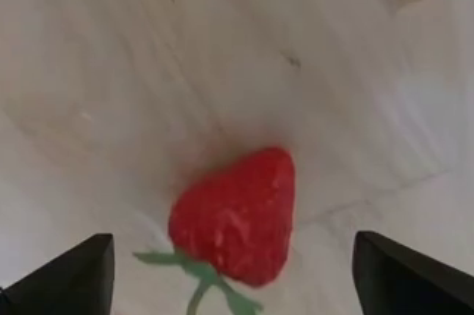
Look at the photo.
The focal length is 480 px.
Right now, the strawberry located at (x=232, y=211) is 0.4 inches from the gripper tips.
